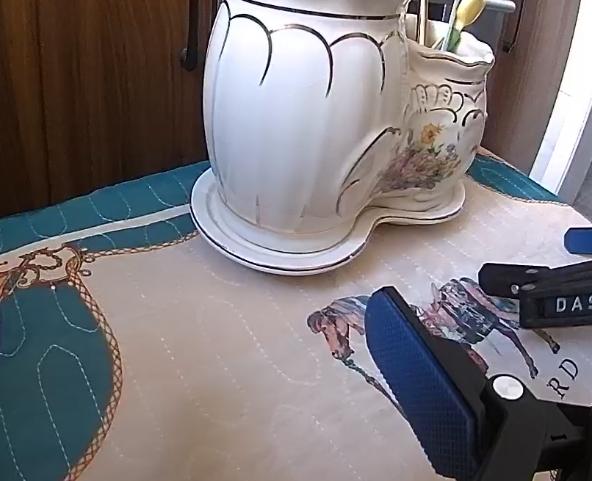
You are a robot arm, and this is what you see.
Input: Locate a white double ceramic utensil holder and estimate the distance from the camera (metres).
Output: (x=332, y=101), 0.16 meters
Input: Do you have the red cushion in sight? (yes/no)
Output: no
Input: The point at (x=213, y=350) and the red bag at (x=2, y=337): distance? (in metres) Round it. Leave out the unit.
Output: not visible
